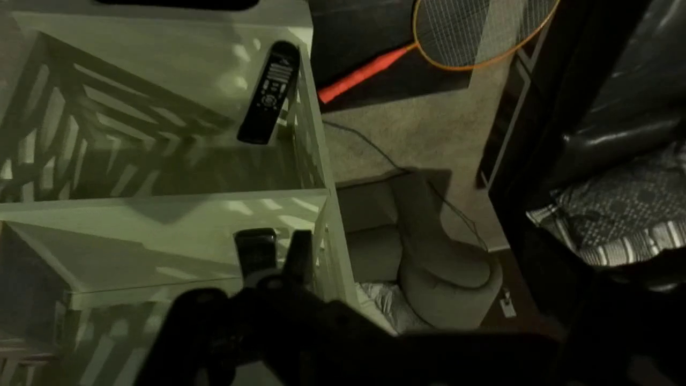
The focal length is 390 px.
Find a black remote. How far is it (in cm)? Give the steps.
Pixel: (282, 66)
Opposite edges: (256, 88), (284, 99)
Apparent span = √((284 − 256)² + (99 − 88)²) = 30 px
Actual span ≈ 5.3 cm
Depth = focal length × actual span ÷ apparent span = 390 × 5.3 ÷ 30 = 68.9 cm
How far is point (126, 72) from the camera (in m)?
0.638
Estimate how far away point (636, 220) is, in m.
1.369
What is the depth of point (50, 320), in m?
0.480
